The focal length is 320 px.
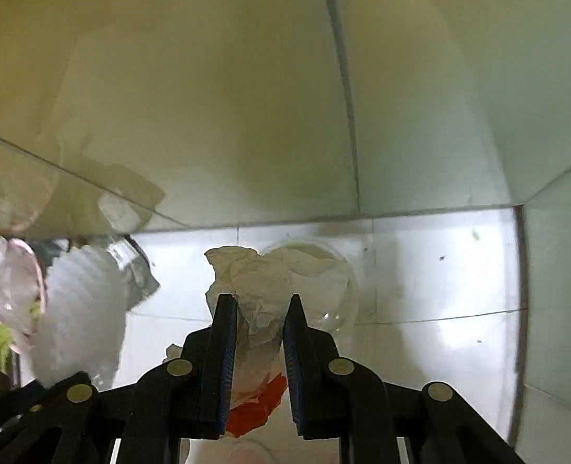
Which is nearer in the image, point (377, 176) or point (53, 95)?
point (53, 95)

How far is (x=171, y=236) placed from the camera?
71.2 centimetres

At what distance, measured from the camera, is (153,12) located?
125mm

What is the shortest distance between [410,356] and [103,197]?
23.38 inches

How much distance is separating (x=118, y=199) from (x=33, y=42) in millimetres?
342

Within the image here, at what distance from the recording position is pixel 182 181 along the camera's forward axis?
0.378 m

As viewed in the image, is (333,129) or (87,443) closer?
(87,443)

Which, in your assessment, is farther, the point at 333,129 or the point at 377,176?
the point at 377,176

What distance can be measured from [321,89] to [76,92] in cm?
17.5

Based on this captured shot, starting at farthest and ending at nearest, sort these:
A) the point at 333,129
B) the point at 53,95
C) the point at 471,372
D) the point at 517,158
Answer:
the point at 471,372, the point at 517,158, the point at 333,129, the point at 53,95

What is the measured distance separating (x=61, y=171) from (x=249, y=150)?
23.4 centimetres

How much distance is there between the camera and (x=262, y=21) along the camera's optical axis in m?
0.141

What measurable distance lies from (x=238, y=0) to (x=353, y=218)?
1.676 ft

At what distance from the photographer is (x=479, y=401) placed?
1.603 ft

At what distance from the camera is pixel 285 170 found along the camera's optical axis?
35.7 centimetres

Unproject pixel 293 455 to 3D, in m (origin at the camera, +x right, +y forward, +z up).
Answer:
(0.028, 0.552, -0.461)

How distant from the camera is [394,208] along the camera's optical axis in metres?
0.533

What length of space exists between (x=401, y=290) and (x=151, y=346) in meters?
0.558

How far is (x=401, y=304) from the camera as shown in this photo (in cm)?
56.7

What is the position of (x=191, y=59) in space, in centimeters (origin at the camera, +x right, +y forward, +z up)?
(-5.4, 16.7, 10.3)

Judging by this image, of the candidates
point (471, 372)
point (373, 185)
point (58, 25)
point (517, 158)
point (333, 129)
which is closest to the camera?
point (58, 25)

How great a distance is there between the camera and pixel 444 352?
0.529 metres

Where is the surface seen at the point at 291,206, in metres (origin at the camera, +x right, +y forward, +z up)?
(0.010, 0.509, 0.040)
